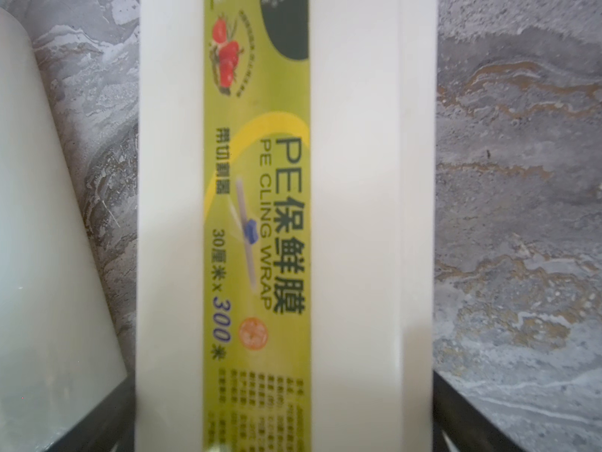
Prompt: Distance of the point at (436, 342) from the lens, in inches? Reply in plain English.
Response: The z-distance from the camera to the point at (436, 342) is 5.9 in.

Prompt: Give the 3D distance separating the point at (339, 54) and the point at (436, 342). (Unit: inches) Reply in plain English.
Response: Straight-line distance, the point at (339, 54) to the point at (436, 342): 5.9 in.

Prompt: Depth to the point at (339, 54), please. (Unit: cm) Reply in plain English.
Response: From where the picture was taken, the point at (339, 54) is about 6.2 cm away.

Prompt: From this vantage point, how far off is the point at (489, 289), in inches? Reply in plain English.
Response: From the viewpoint of this photo, the point at (489, 289) is 5.7 in away.

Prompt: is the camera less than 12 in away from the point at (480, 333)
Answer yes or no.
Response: Yes

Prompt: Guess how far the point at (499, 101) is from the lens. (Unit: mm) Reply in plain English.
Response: The z-distance from the camera to the point at (499, 101) is 145 mm.

